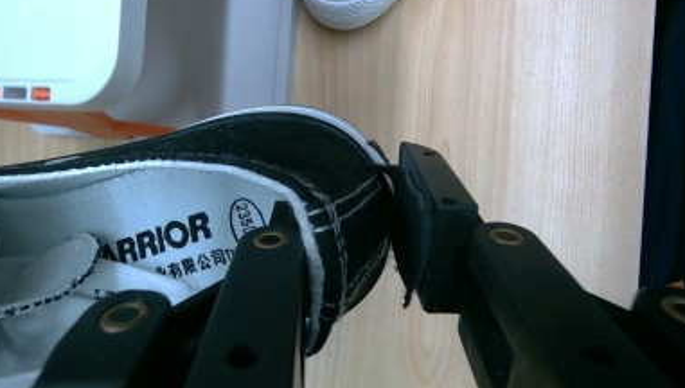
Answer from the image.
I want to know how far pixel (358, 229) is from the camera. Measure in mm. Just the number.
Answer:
93
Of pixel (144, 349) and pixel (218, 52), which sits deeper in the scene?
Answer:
pixel (218, 52)
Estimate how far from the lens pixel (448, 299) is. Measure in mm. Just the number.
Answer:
86
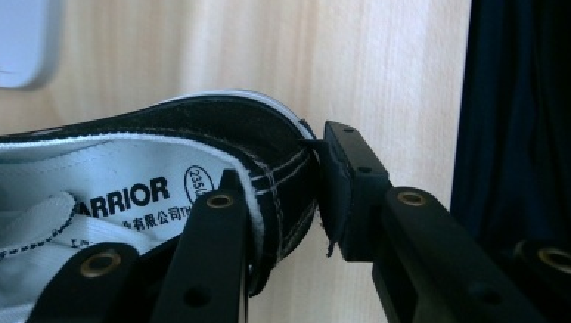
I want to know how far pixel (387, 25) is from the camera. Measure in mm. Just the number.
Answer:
180
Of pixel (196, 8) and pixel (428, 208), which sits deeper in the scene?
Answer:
pixel (196, 8)
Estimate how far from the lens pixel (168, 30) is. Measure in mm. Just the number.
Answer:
191
